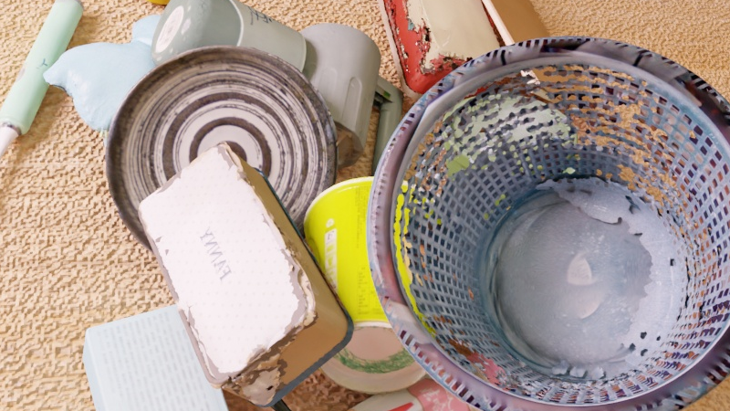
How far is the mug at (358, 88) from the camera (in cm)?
73.9
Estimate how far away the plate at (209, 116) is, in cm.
65.2
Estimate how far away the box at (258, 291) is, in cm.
56.3
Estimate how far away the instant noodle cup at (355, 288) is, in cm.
60.0
